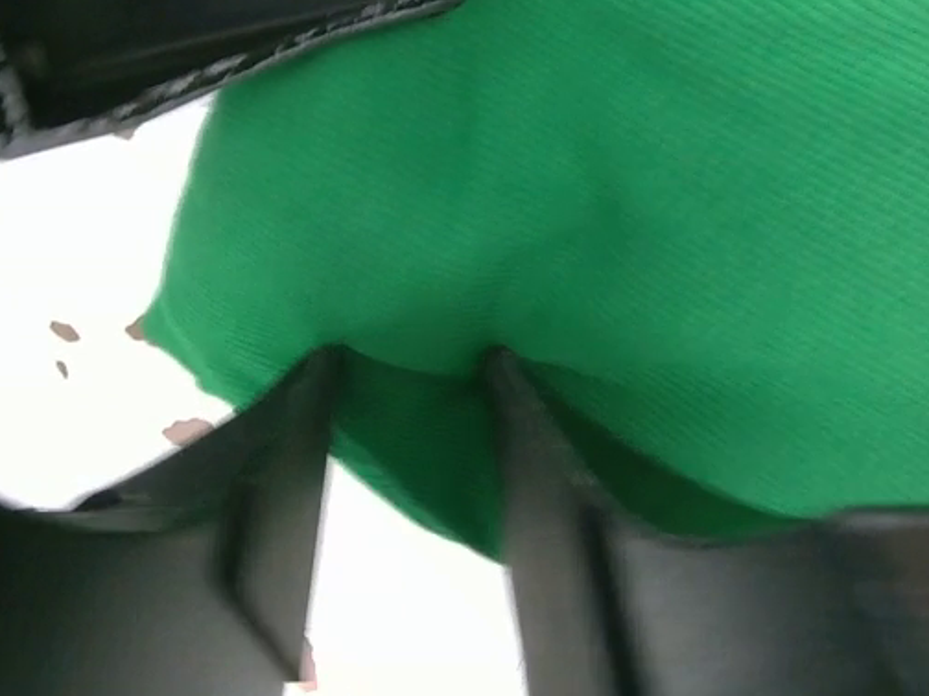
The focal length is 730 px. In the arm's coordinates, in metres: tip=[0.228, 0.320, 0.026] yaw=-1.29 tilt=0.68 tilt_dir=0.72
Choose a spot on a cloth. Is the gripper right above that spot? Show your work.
Cloth: at (682, 168)
Where the gripper would land: (409, 367)
Error right in the picture: about 0.050 m
Error up in the picture: about 0.043 m
Picture right, in the arm's axes = (cos(yaw), sin(yaw)) = (cos(-1.29), sin(-1.29)) = (0.277, -0.961)
Picture up, in the arm's axes = (-sin(yaw), cos(yaw)) = (0.961, 0.277)
Move = error right * picture right + error up * picture up = 0.050 * (0.277, -0.961) + 0.043 * (0.961, 0.277) = (0.055, -0.036) m
New position = tip + move = (0.228, 0.320) + (0.055, -0.036) = (0.283, 0.284) m
Length of the move = sqrt(0.055^2 + (-0.036)^2) = 0.066 m
Lined up (within 0.02 m)? 0.066 >= 0.02, so no
